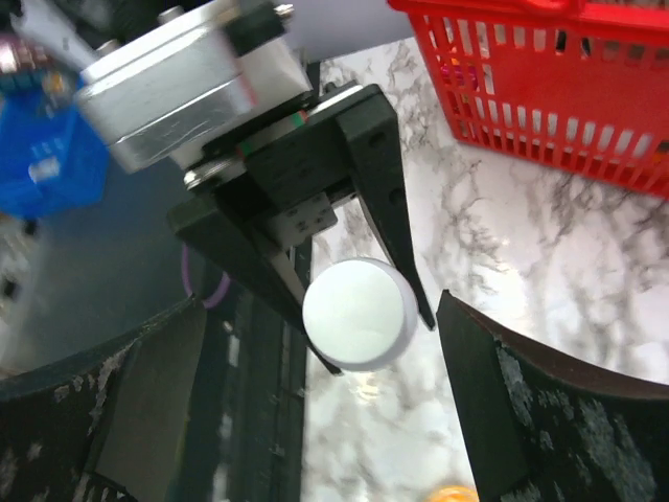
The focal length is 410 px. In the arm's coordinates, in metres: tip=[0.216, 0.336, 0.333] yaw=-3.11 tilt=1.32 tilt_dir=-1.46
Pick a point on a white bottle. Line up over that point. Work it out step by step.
White bottle: at (361, 307)
Where the gripper would land: (326, 312)
Offset right in the picture ≈ 0.013 m
Offset up in the picture ≈ 0.002 m
Picture right, in the arm's axes = (cos(yaw), sin(yaw)) = (cos(-3.11), sin(-3.11)) = (-1.000, -0.032)
Picture up, in the arm's axes = (-sin(yaw), cos(yaw)) = (0.032, -1.000)
Move = offset right × picture right + offset up × picture up = 0.013 × (-1.000, -0.032) + 0.002 × (0.032, -1.000) = (-0.013, -0.002) m
Target = tip + move = (0.216, 0.336) + (-0.013, -0.002) = (0.203, 0.334) m
Distance to move = √((-0.013)² + (-0.002)²) = 0.013 m
Lined up before the move (within 0.02 m)? 0.013 < 0.02, so yes
